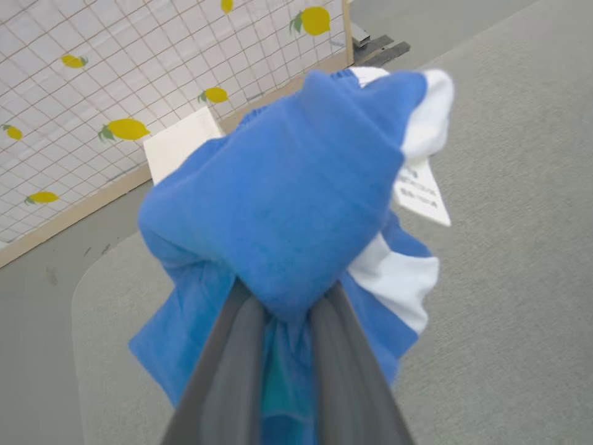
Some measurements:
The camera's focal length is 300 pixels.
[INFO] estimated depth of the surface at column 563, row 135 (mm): 358
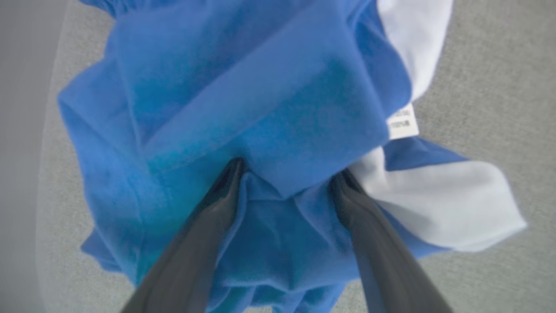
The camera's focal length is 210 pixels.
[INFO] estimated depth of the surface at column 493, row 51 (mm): 96
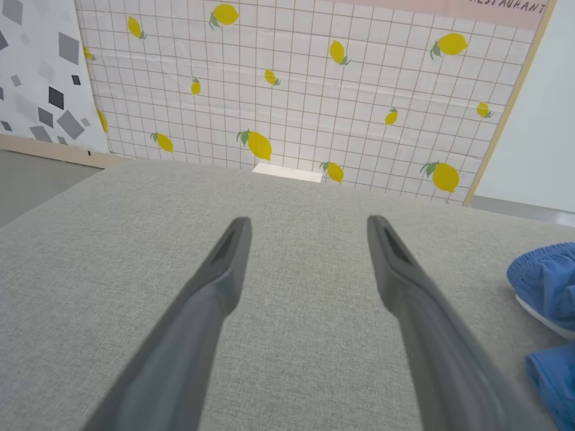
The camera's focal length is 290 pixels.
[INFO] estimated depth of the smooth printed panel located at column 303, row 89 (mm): 805
